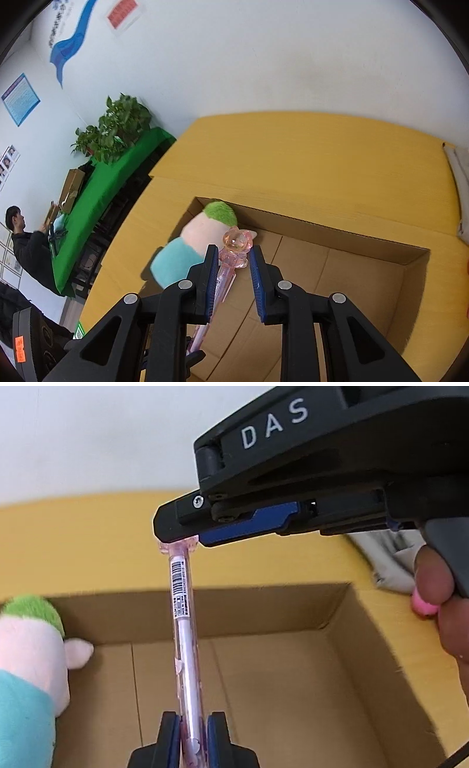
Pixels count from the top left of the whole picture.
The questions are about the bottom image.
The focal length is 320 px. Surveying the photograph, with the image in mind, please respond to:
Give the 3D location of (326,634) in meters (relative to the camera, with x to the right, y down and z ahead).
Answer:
(0.131, 0.077, 0.435)

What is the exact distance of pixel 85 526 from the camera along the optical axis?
57.2 centimetres

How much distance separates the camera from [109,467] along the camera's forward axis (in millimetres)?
674

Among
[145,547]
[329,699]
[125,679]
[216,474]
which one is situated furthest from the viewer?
[145,547]

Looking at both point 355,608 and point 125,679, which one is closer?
point 125,679

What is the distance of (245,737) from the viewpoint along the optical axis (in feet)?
0.958

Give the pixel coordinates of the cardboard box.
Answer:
(389, 630)

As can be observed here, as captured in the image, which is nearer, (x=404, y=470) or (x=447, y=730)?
(x=404, y=470)

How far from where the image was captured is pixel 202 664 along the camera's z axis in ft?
1.165

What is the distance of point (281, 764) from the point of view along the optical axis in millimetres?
274

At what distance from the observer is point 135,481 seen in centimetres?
72.0

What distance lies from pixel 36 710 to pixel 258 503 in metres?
0.222

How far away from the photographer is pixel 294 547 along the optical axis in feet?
2.103

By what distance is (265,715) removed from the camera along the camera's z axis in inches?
12.51

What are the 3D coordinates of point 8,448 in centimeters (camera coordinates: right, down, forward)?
(-48.2, -31.8, 54.4)

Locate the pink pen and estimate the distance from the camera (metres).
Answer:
(187, 651), 0.130 metres

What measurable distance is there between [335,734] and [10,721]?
1.049 feet

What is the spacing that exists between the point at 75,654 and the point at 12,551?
12.64 inches

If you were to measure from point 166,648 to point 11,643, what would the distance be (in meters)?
0.186
